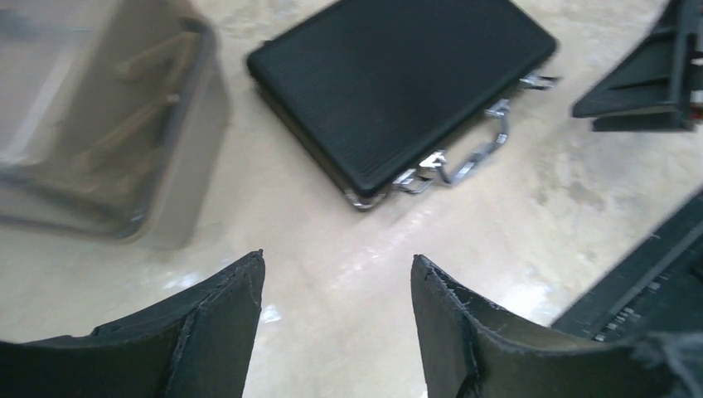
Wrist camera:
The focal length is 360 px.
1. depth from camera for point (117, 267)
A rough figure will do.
I'd estimate 36cm.
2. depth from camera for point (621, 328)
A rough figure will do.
I'd estimate 37cm.
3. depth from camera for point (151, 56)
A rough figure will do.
I'd estimate 25cm.
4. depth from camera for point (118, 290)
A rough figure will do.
I'd estimate 35cm.
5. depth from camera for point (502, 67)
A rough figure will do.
I'd estimate 38cm.
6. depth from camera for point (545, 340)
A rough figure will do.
I'd estimate 6cm.
